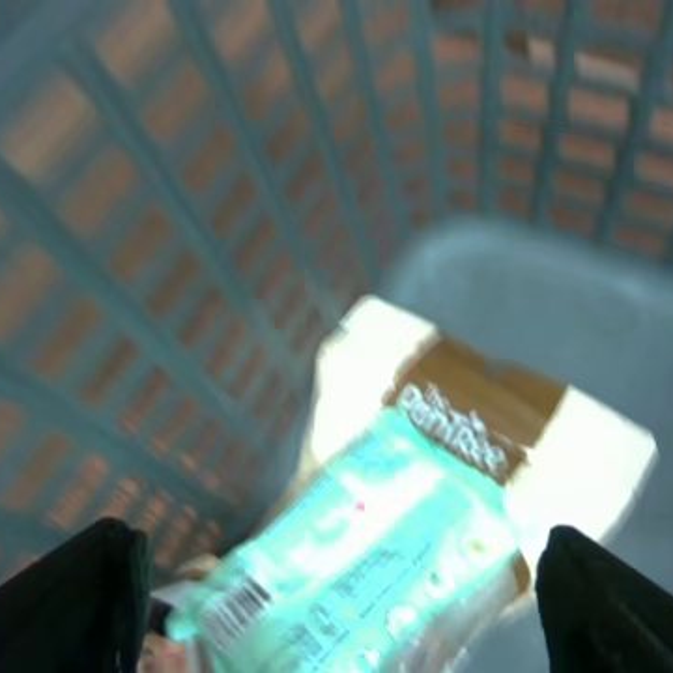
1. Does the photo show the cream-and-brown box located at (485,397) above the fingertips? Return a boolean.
True.
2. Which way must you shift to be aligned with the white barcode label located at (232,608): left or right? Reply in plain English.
For alignment with the white barcode label located at (232,608), the direction of travel is left.
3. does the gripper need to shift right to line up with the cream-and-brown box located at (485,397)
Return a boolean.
true
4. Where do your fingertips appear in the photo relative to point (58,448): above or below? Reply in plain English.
The fingertips appear below point (58,448) in the photo.
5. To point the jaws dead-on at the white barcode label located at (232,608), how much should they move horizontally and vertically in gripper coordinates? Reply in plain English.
The sideways and vertical offset from the gripper's axis to the white barcode label located at (232,608) is 3.8 centimeters left and 11.6 centimeters down.
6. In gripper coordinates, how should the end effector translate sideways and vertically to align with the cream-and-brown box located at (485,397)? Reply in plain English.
Aligning the claw with the cream-and-brown box located at (485,397) in the tool frame takes 6.9 centimeters right and 7.5 centimeters down.
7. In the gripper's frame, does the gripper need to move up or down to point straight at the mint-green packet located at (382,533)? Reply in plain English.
In the gripper's frame, the vertical direction toward the mint-green packet located at (382,533) is down.
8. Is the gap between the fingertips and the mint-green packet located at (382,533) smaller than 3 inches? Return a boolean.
false
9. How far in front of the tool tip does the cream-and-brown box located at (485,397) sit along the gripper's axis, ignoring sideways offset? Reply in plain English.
The cream-and-brown box located at (485,397) lies ahead of the gripper tips, along the gripper axis, by 16.8 centimeters.
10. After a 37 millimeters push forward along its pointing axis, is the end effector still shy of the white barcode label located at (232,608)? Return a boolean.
true
